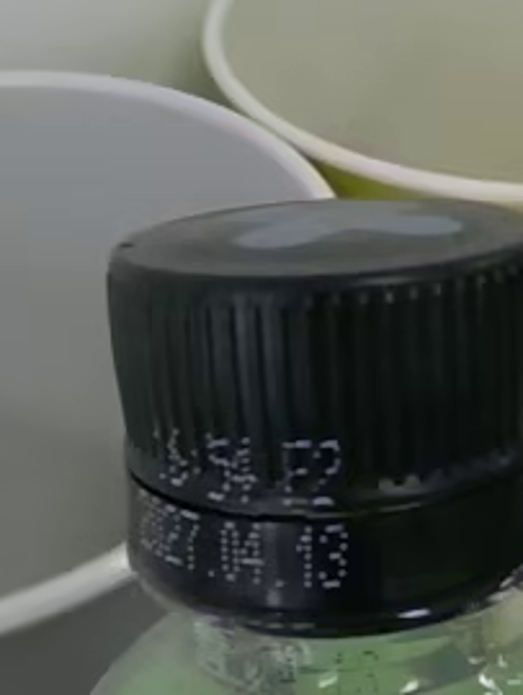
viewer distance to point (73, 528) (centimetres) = 40
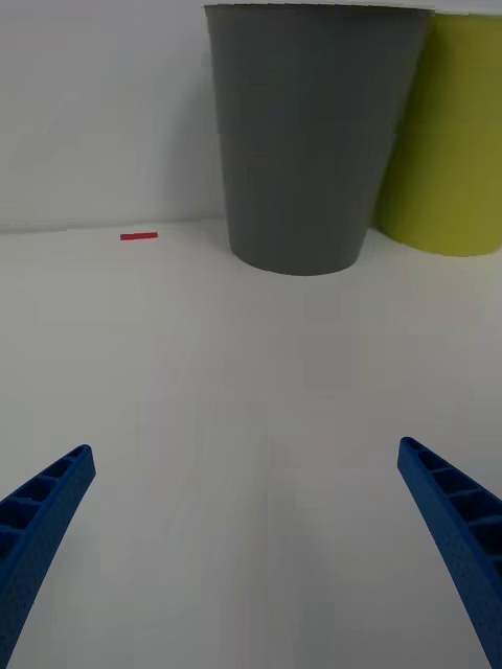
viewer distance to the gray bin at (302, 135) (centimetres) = 35
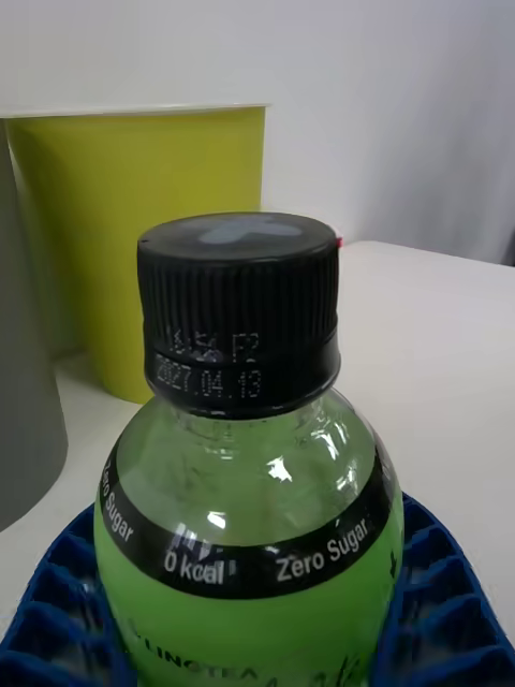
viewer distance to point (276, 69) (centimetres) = 53
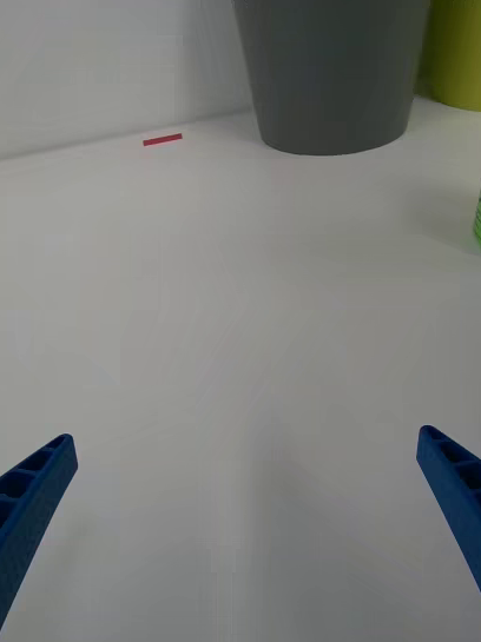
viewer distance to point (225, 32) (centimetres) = 51
